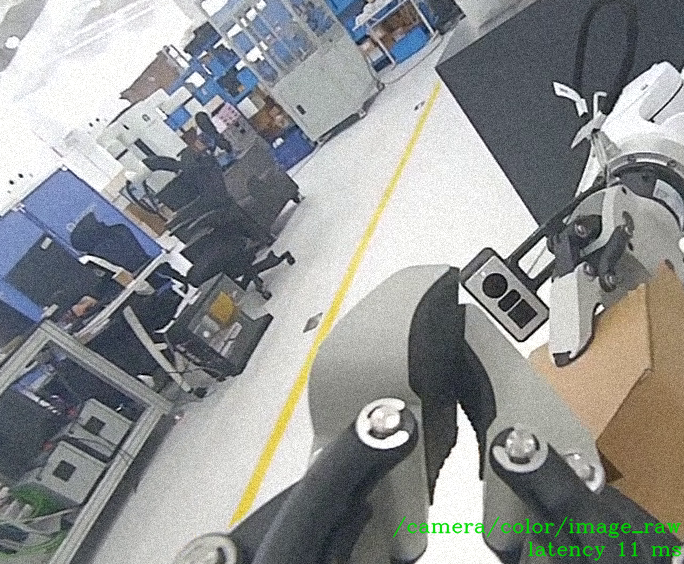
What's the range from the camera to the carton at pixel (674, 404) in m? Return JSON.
{"estimate_m": 0.16}

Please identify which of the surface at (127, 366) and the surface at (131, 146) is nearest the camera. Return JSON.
{"estimate": "surface at (127, 366)"}

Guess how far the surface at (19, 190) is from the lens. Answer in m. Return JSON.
{"estimate_m": 7.46}

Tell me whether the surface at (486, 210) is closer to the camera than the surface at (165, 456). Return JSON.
{"estimate": true}

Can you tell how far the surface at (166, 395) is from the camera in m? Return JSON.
{"estimate_m": 3.43}

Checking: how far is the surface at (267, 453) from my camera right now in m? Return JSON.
{"estimate_m": 2.27}

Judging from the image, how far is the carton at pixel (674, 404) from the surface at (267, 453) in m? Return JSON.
{"estimate_m": 2.27}

